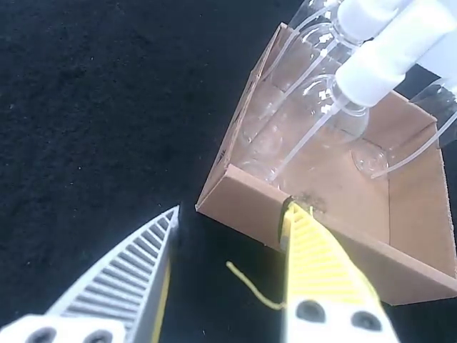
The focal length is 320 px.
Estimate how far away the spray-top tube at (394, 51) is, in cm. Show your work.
Actual span ≈ 1.8 cm
Opposite edges: (380, 34), (409, 68)
Span in the image = sqrt((409 - 380)^2 + (68 - 34)^2) = 45 px
Distance from the camera = focal length * actual span / span in the image = 320 * 1.8 / 45 = 12.8 cm
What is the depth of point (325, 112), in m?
0.156
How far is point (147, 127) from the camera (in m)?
0.217
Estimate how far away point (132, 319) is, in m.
0.081
